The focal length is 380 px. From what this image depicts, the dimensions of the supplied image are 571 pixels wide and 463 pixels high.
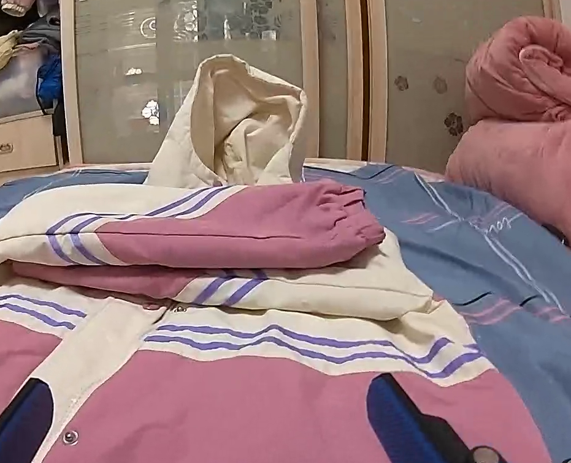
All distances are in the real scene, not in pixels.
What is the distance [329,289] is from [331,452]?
147 millimetres

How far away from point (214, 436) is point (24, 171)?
139.7 centimetres

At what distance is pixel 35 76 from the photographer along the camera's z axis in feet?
3.480

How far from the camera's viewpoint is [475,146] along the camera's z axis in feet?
2.852

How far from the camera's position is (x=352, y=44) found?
1.107 m

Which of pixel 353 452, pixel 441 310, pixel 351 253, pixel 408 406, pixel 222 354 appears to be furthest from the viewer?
pixel 351 253

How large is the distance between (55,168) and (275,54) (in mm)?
854

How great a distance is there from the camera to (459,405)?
18.7 cm

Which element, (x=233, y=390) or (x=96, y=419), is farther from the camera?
(x=233, y=390)

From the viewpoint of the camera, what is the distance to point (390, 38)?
1084 millimetres

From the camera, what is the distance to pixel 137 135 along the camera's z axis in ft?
3.670

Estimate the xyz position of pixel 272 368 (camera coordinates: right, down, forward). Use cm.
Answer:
(-0.6, 7.9, 20.8)

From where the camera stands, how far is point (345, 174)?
94.9 centimetres

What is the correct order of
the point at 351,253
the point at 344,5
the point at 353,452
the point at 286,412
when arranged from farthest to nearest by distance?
the point at 344,5 → the point at 351,253 → the point at 286,412 → the point at 353,452

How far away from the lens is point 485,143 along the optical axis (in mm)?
826

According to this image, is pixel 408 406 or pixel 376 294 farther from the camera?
pixel 376 294

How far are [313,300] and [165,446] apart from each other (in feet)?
0.539

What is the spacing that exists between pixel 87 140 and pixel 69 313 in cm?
103.5

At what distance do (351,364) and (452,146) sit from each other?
3.927 feet

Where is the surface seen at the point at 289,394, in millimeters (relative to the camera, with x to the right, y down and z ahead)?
(5, 86, 190)

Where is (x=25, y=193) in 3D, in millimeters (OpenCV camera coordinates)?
(-578, -102, 707)

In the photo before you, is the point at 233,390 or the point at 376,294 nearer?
the point at 233,390

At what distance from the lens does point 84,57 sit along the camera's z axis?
1.011 meters
